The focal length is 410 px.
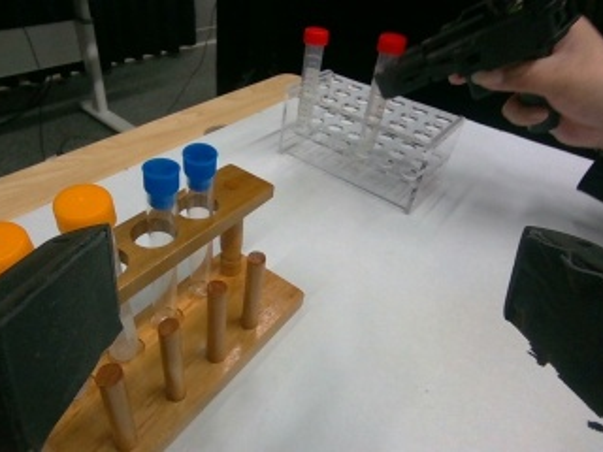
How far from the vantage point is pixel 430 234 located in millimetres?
366

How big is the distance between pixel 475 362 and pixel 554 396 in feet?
0.153

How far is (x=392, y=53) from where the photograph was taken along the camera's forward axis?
0.333 metres

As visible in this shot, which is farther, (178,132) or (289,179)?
(178,132)

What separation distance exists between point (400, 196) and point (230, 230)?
19.8cm

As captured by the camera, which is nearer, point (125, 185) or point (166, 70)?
point (125, 185)

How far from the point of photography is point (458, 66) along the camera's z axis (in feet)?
1.004

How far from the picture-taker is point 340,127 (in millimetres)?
386

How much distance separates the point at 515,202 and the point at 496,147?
0.121 m

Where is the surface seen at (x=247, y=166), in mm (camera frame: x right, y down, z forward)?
(-55, -60, 414)

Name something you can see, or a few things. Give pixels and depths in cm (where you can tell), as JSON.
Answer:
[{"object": "clear plastic rack", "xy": [387, 142]}, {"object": "wooden rack", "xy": [196, 311], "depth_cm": 24.8}]

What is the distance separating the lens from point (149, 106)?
1.887 meters

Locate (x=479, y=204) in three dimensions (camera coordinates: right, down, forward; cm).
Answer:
(17.4, -2.1, 41.3)

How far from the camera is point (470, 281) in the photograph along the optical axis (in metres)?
0.326

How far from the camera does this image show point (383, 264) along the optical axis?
328mm

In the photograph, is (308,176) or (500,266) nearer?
(500,266)

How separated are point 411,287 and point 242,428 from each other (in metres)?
0.162

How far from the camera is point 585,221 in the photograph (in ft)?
1.353
